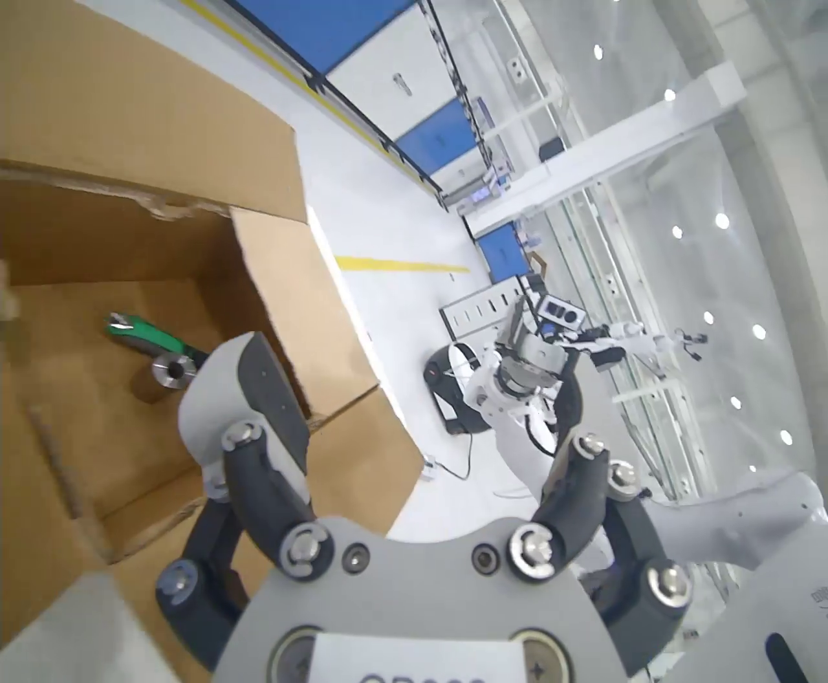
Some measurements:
To move the cardboard box near (130, 157) toward the middle of the image, do I slide it left or right? Right
Does the cardboard box near (130, 157) appear somewhere other than right of the photo's centre? Yes
